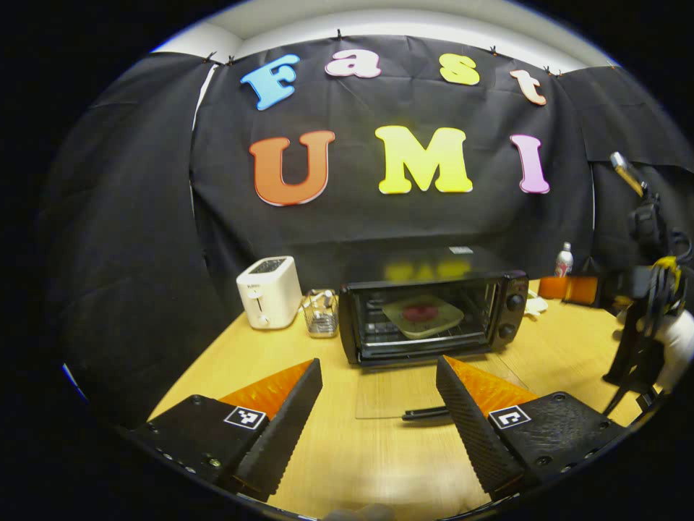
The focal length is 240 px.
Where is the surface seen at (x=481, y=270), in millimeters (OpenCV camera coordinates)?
(218, 17, 329)

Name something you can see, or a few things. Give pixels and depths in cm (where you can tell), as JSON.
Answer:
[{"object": "small wire basket", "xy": [321, 322]}, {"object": "white toaster", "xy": [269, 291], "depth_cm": 50.5}, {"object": "wooden table", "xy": [371, 463]}, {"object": "black electric oven", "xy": [429, 318], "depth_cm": 42.4}]

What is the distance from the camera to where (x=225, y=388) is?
32.0cm

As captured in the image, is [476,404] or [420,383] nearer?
[476,404]

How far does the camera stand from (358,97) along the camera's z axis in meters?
0.632

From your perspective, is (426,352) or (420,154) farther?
(420,154)

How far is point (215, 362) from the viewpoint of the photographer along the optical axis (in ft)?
1.301

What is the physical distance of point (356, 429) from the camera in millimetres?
238

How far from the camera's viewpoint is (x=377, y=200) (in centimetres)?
70.4

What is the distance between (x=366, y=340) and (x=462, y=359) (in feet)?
0.598

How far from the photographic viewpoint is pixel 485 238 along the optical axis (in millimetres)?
689

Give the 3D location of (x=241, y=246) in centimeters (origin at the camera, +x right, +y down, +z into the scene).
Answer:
(-38.1, -5.8, 76.5)

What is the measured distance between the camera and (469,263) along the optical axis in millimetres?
367

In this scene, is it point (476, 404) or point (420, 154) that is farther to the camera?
point (420, 154)

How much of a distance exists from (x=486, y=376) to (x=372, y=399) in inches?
10.41

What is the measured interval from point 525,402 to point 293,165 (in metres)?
0.814

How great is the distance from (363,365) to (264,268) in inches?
14.44

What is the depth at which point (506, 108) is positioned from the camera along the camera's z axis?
0.558 metres
